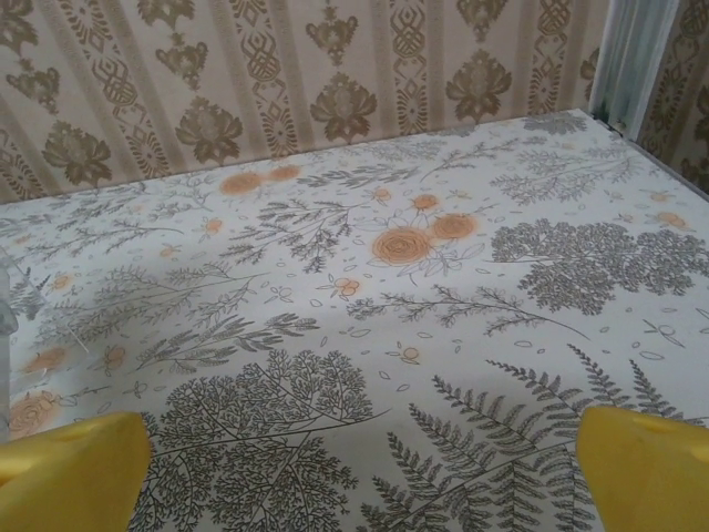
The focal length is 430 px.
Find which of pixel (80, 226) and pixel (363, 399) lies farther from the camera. pixel (80, 226)
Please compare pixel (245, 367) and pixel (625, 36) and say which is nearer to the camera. Pixel (245, 367) is closer.
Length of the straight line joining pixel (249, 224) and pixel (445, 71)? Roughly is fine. I get 25 cm.
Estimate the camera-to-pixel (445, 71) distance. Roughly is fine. Estimated at 43 cm.
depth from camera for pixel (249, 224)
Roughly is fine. The camera is 34 cm from pixel (249, 224).
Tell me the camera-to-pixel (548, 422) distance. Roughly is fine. Maybe 19 cm.
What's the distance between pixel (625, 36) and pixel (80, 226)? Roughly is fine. Approximately 52 cm.
